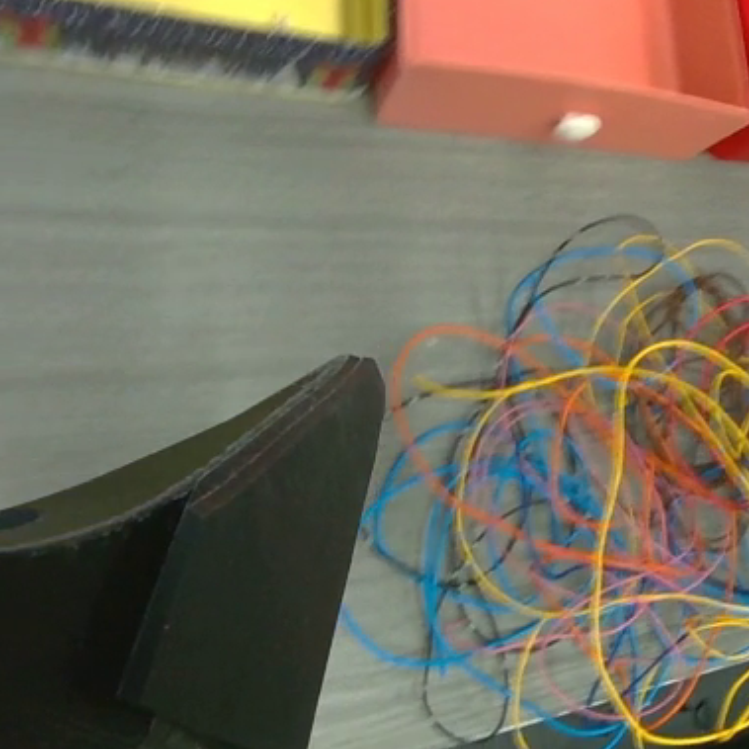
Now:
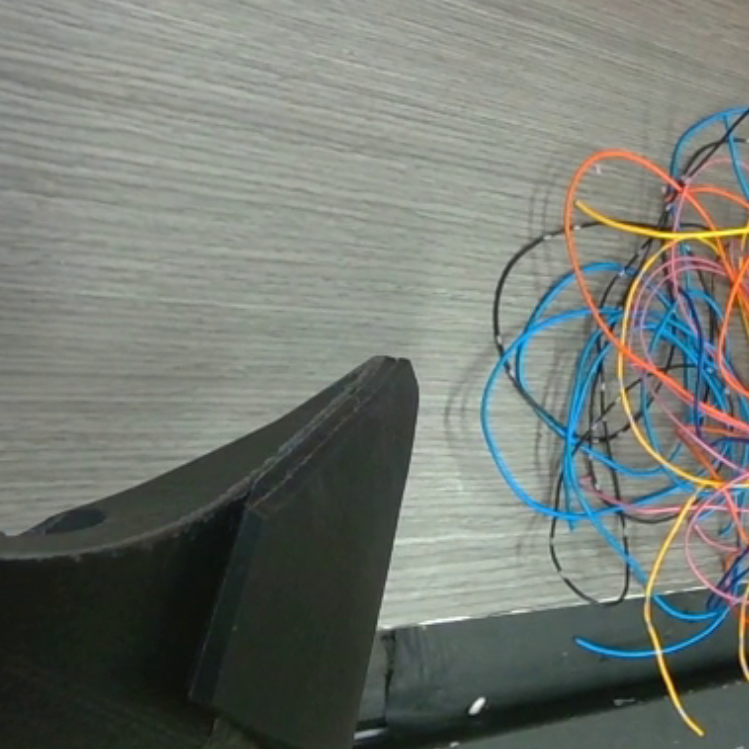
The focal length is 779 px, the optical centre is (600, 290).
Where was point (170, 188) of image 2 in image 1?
[31, 454]
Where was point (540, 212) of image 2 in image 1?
hidden
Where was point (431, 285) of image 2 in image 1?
hidden
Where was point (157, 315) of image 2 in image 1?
hidden
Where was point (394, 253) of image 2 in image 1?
hidden
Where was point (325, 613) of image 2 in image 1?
on the gripper
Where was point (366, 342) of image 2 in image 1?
hidden
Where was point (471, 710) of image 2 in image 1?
out of view
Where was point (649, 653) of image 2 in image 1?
out of view
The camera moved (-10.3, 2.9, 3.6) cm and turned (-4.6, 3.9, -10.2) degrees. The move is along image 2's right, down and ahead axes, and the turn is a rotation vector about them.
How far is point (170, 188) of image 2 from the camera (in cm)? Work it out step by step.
Match in image 1: (31, 454)
Lens distortion: too large to triangulate
Depth by eye ~ 23.0 cm
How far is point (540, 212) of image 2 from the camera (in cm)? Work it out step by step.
Match in image 1: hidden, so can't triangulate
Depth by eye ~ 30.2 cm
